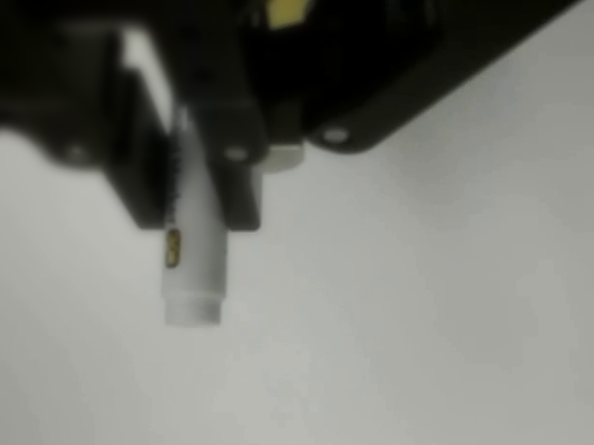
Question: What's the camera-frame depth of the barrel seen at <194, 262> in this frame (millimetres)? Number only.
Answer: 159

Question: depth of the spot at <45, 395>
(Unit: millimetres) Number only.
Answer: 369

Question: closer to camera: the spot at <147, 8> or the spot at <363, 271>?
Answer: spot at <147, 8>

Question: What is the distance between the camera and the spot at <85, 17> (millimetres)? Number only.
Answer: 98

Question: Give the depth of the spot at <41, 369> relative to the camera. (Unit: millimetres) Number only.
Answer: 370

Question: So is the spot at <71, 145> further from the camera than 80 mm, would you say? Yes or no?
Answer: Yes

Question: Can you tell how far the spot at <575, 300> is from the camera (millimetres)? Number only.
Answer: 317

